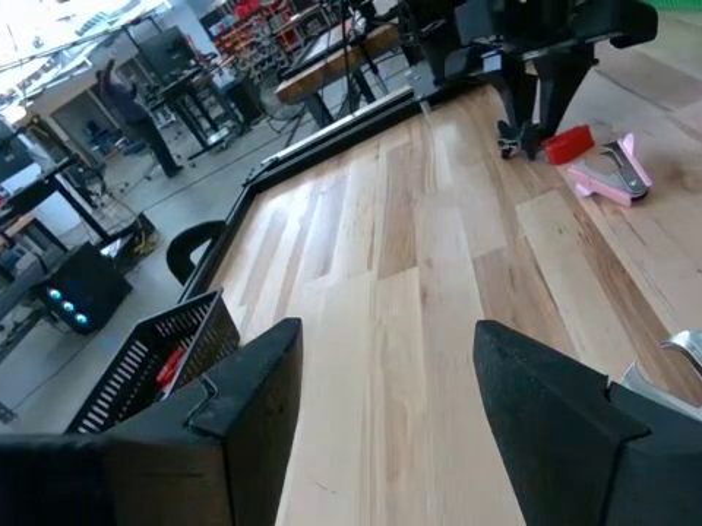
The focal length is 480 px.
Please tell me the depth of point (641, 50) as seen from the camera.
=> 49.5 cm
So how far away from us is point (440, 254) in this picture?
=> 39.0 cm
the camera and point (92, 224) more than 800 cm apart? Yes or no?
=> no
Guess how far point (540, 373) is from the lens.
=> 7.8 cm
